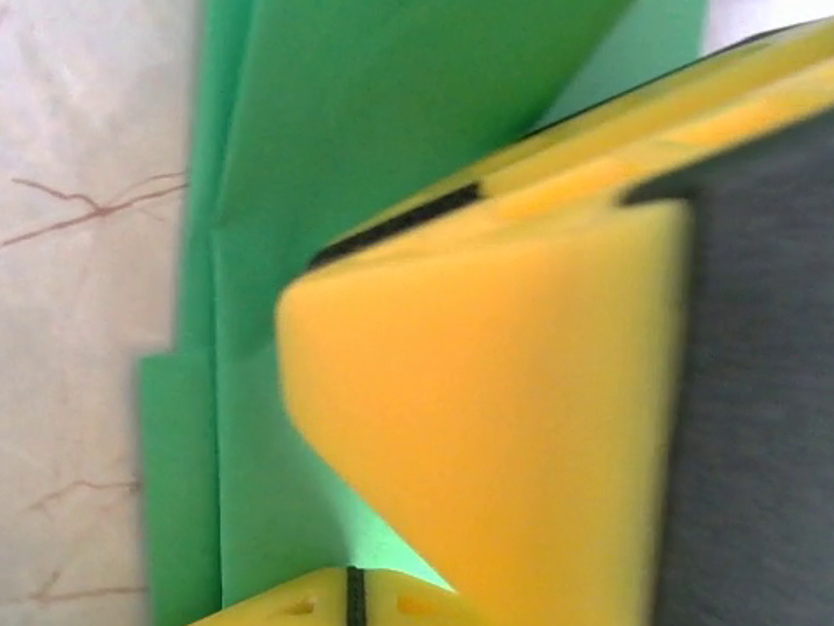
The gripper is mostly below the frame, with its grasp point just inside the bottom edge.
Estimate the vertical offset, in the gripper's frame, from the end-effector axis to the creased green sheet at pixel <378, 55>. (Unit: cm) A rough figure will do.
Move the gripper 7 cm up.

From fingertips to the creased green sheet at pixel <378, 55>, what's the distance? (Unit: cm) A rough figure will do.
7 cm away.

